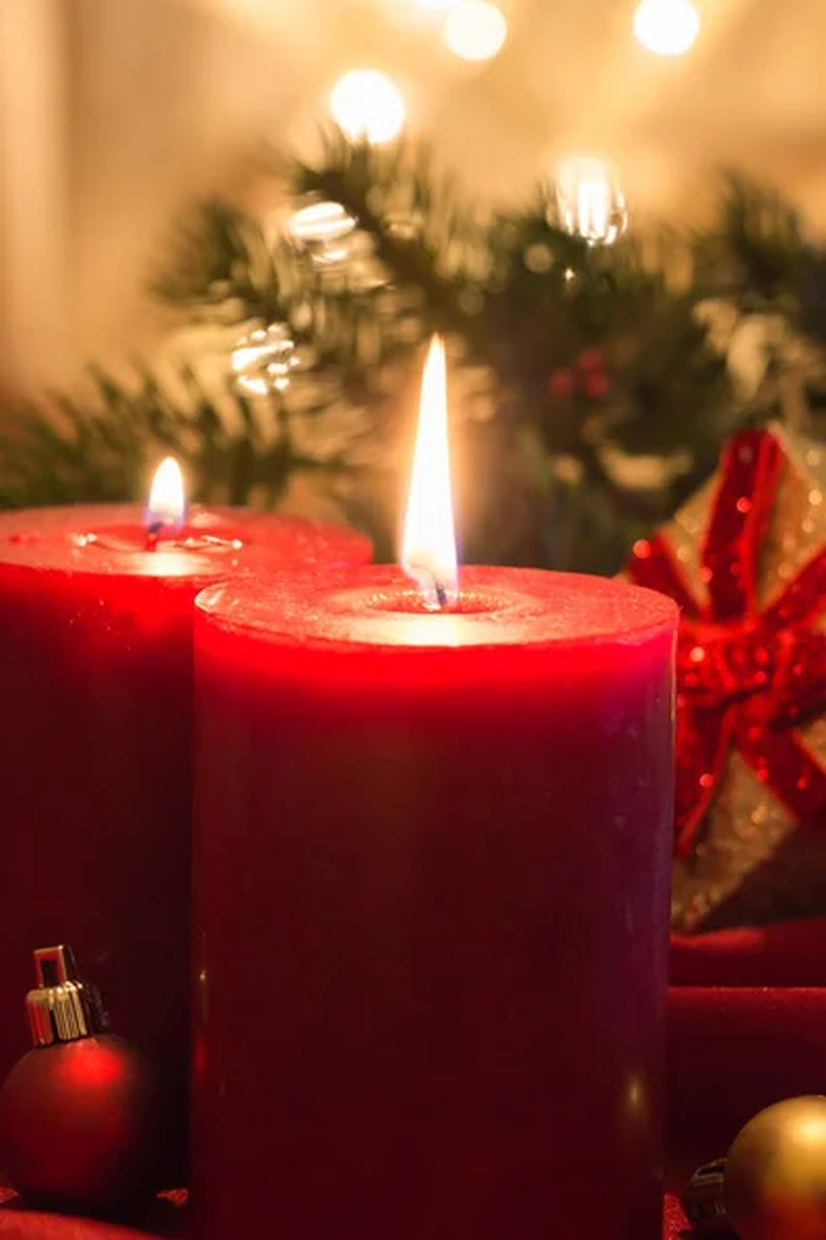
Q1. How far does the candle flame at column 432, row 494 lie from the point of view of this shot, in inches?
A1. The depth is 16.4 in.

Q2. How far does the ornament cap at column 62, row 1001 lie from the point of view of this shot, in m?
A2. 0.406 m.

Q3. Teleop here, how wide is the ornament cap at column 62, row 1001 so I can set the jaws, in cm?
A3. roughly 1.1 cm

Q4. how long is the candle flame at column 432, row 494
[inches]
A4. 1.6 in end to end.

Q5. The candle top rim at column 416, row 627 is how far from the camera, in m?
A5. It's about 0.385 m away.

